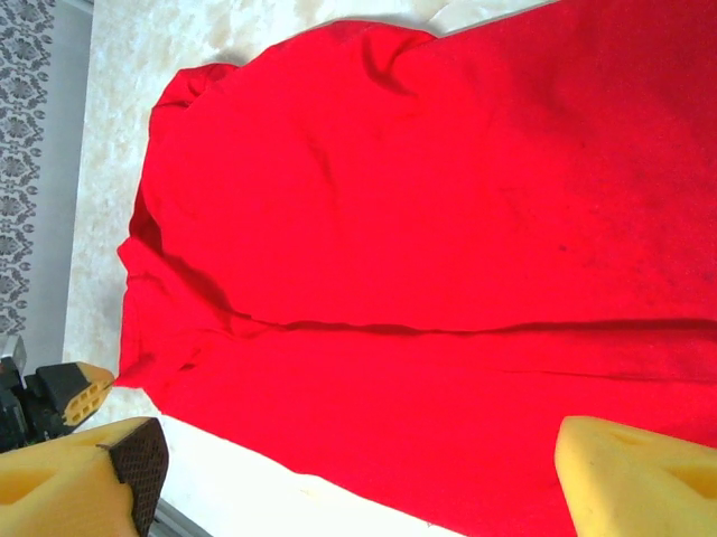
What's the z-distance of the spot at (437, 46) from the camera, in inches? 11.2
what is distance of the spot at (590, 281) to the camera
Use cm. 22.7
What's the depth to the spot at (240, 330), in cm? 39.2
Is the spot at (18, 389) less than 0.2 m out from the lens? no
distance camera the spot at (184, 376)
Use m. 0.423
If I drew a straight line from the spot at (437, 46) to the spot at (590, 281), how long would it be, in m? 0.176
